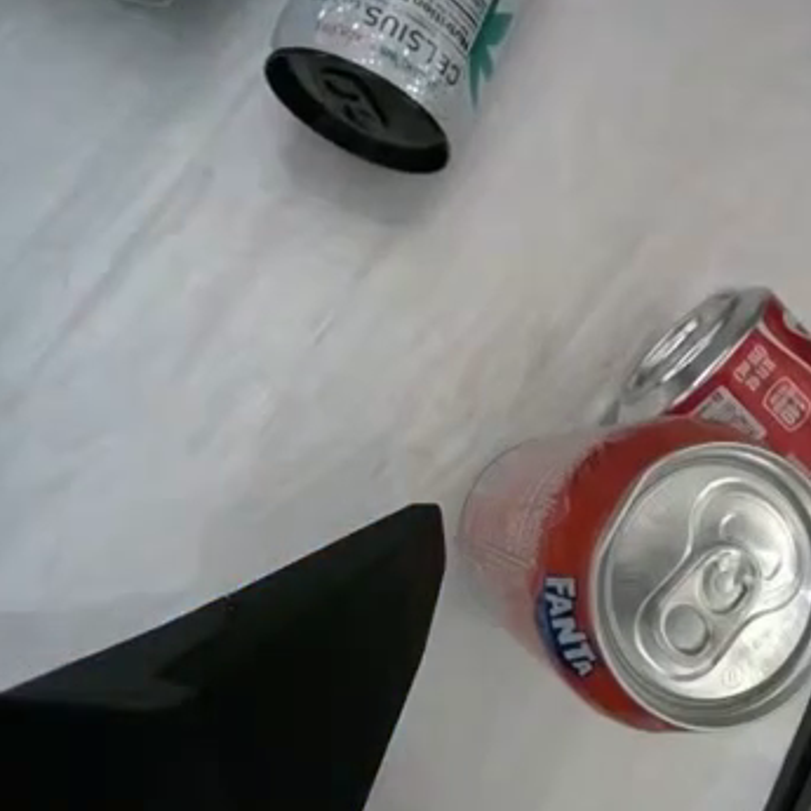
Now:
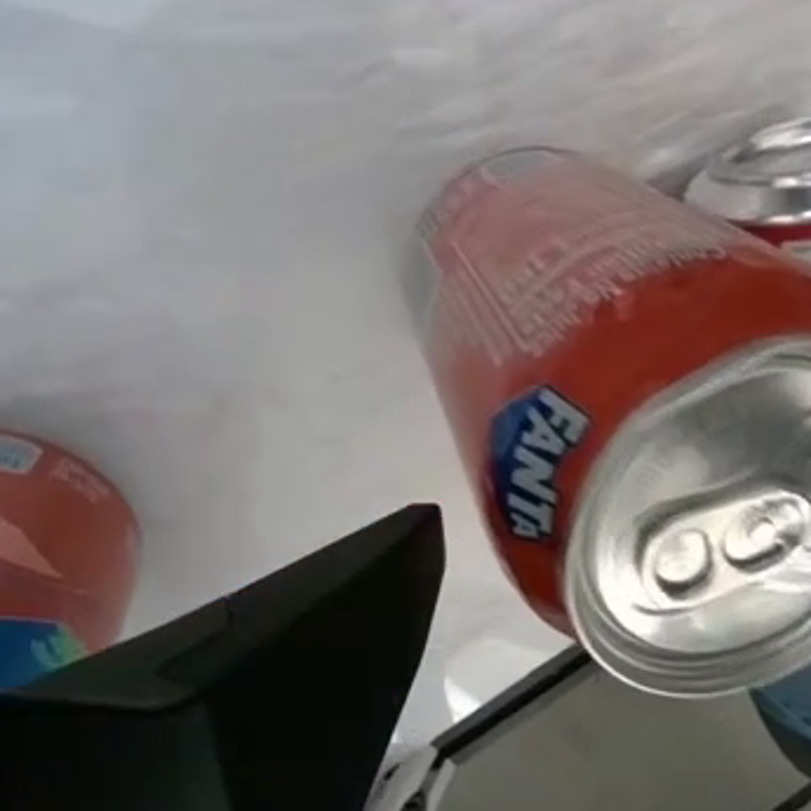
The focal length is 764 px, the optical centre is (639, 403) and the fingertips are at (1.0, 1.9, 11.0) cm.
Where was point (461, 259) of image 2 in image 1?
[485, 548]
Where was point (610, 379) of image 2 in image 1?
[571, 548]
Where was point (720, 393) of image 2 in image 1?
[639, 513]
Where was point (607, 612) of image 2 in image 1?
[666, 691]
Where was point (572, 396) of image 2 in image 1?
[559, 571]
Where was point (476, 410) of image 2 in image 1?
[527, 622]
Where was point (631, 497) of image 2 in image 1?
[626, 607]
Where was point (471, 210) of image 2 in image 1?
[478, 517]
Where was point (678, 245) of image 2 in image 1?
[576, 457]
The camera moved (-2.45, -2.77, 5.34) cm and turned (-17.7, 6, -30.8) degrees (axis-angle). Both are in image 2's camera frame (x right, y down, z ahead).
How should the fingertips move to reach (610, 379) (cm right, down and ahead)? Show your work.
Same point in image 1: (571, 548)
Lens distortion: small
With the camera's turn undone = (571, 548) rotated by (17.7, -6, 30.8) degrees = (490, 244)
Shift in y = 244 − 379 = -135 px
Pixels from centre = 244 − 403 = -159 px
Depth = (focal length × move down − pixels from centre × move ahead) ÷ shift = (764 × (-2.77) − (-159) × 5.34) ÷ (-135) = (-2116.28 − (-849.06)) ÷ (-135) = -1267.22 ÷ (-135) = 9.4 cm
Right of the camera = (x − centre x) × depth ÷ focal length = (610 − 639) × 9.4 ÷ 764 = -0.4 cm
Down from the camera = (y − centre y) × depth ÷ focal length = (379 − 403) × 9.4 ÷ 764 = -0.3 cm
From the fingertips = (right, down, depth) − fingertips = (-0.4, -0.3, 9.4) − (1.0, 1.9, 11.0) = (-1.4, -2.2, -1.6) cm
Between the fingers? no
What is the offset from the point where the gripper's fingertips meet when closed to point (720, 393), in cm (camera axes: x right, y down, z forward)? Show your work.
Same point in image 1: (639, 513)
Lens distortion: small
With the camera's turn undone = (639, 513) rotated by (17.7, -6, 30.8) degrees = (568, 249)
Shift in x = 568 − 720 = -152 px
Pixels from centre = 568 − 639 = -71 px
Depth = (focal length × move right − pixels from centre × move ahead) ÷ shift = (764 × (-2.45) − (-71) × 5.34) ÷ (-152) = (-1871.8 − (-379.14)) ÷ (-152) = -1492.66 ÷ (-152) = 9.8 cm
Right of the camera = (x − centre x) × depth ÷ focal length = (720 − 639) × 9.8 ÷ 764 = 1.0 cm
Down from the camera = (y − centre y) × depth ÷ focal length = (393 − 403) × 9.8 ÷ 764 = -0.1 cm
From the fingertips = (right, down, depth) − fingertips = (1.0, -0.1, 9.8) − (1.0, 1.9, 11.0) = (0.0, -2.0, -1.2) cm
Between the fingers? no
